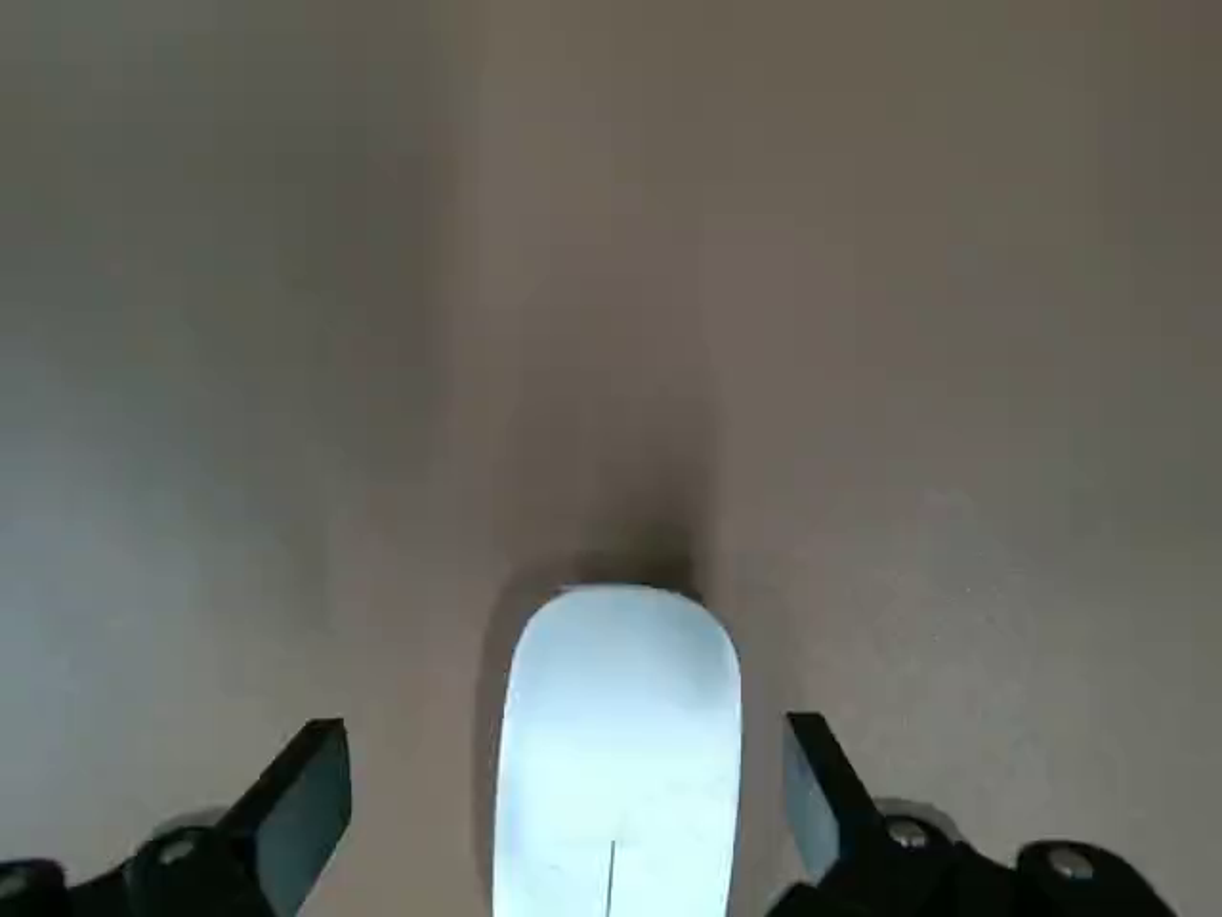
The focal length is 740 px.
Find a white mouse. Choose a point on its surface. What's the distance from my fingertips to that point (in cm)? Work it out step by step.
Where the fingertips would meet: pixel (573, 721), depth: about 15.6 cm
White mouse: pixel (621, 730), depth: about 17.6 cm
Forward = object depth - fingertip depth = 17.6 - 15.6 = 2.0 cm
Right of the fingertips: about 1.0 cm
Down from the fingertips: about 1.0 cm
Total distance = sqrt(forward^2 + right^2 + down^2) = sqrt(2.0^2 + 1.0^2 + 1.0^2) = 2.4 cm
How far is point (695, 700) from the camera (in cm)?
17.6
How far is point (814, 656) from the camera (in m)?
0.193
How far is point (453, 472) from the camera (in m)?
0.192
